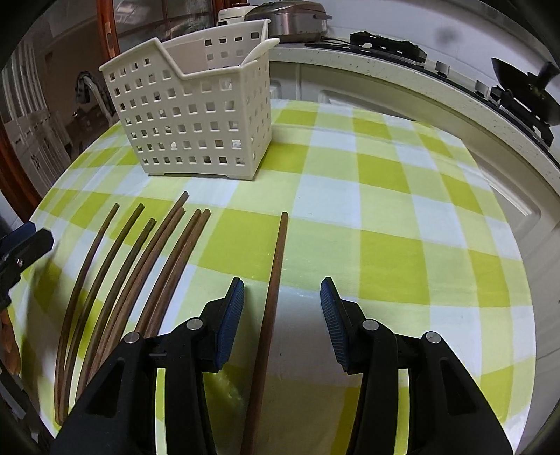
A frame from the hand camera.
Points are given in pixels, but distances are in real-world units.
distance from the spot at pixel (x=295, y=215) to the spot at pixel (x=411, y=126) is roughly 29.8 centimeters
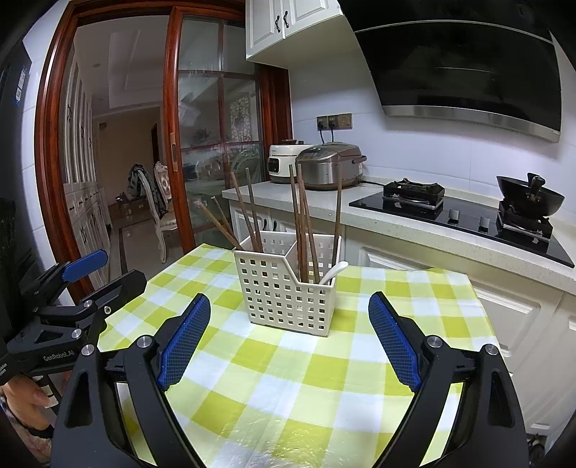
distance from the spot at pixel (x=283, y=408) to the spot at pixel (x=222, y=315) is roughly 22.2 centimeters
